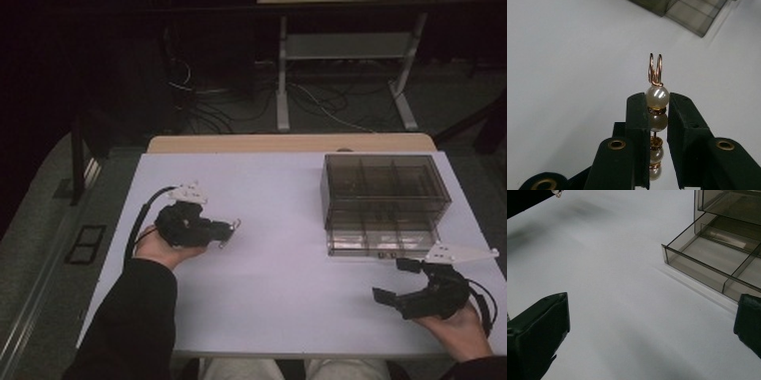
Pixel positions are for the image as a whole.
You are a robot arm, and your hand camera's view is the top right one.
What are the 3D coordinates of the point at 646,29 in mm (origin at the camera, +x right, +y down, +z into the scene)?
(18, -90, 290)

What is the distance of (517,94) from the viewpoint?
21.8cm

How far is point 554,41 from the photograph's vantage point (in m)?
0.259

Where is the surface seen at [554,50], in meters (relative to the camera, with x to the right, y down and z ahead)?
(-0.093, -0.052, 0.252)

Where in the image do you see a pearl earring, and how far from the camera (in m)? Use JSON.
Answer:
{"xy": [656, 108], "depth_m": 0.100}

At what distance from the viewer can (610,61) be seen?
254 mm

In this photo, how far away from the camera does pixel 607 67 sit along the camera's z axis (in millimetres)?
249

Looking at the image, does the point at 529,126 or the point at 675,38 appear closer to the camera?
the point at 529,126

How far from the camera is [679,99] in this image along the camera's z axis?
3.80 inches

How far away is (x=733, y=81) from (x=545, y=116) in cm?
22.0

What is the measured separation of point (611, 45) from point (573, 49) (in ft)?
0.149

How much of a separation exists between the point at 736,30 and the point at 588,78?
8.98 inches

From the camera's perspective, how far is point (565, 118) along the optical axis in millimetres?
211

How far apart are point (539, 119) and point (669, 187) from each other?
13.8cm

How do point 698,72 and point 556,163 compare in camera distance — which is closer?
point 556,163

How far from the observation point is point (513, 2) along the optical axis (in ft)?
0.931

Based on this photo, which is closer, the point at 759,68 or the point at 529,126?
the point at 529,126

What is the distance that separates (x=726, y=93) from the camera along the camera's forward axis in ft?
0.824
